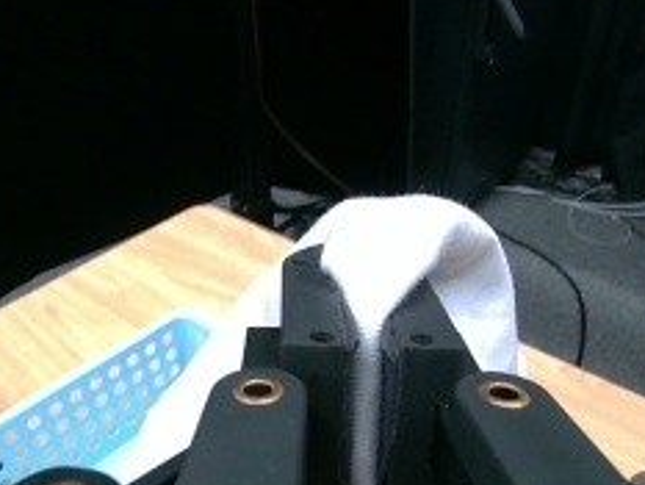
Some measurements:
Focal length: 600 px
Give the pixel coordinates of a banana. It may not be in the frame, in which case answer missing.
missing

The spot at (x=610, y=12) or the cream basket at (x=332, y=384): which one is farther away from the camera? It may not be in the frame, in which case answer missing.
missing

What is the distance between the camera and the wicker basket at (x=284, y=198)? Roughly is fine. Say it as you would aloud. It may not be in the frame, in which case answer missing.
missing

